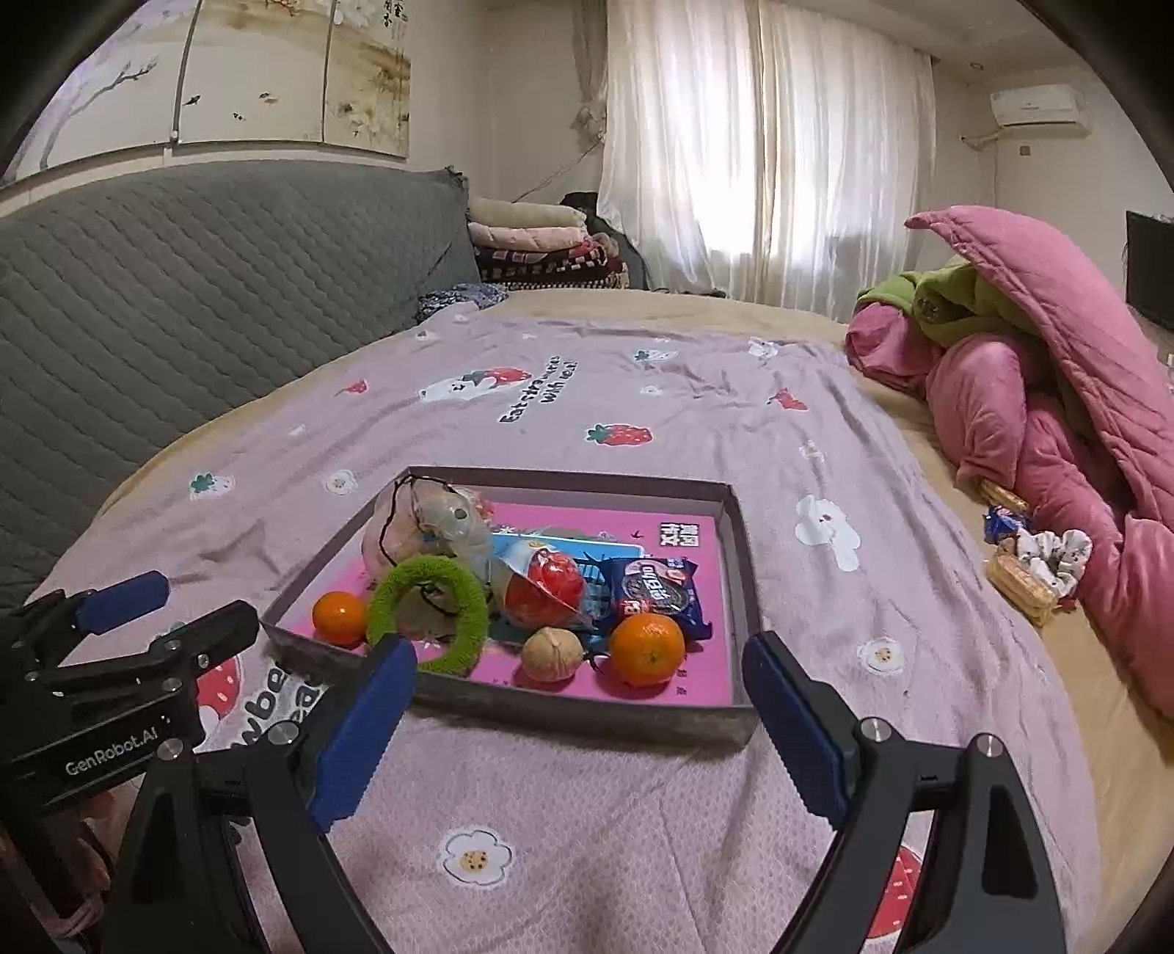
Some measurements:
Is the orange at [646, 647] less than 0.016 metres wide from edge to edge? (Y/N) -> N
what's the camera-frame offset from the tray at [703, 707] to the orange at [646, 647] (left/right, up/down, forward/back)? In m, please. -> 0.023 metres left / 0.020 metres up / 0.032 metres forward
